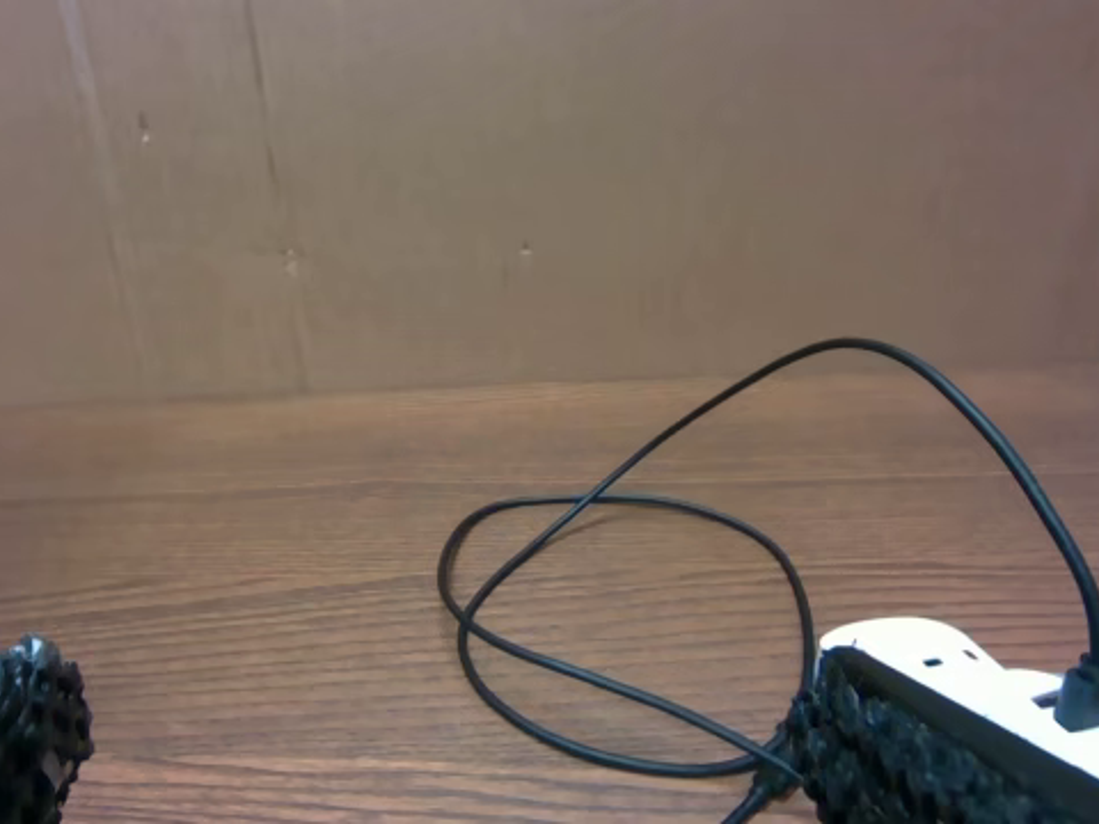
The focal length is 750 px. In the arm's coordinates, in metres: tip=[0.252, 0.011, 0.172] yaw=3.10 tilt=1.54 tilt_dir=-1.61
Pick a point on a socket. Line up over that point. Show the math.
Socket: at (1010, 701)
Going straight down, the gripper lands: below the image
Gap right in the image ≈ 0.171 m
Gap up in the image ≈ 0.104 m
Image right, in the arm's axes = (cos(yaw), sin(yaw)) = (cos(3.10), sin(3.10)) = (-0.999, 0.042)
Image up, in the arm's axes = (-sin(yaw), cos(yaw)) = (-0.042, -0.999)
Move = gap right × image right + gap up × image up = 0.171 × (-0.999, 0.042) + 0.104 × (-0.042, -0.999) = (-0.175, -0.097) m
Target = tip + move = (0.252, 0.011) + (-0.175, -0.097) = (0.077, -0.086) m
Length of the move = √((-0.175)² + (-0.097)²) = 0.200 m
Lined up before moving (within 0.02 m)? 0.200 ≥ 0.02, so no
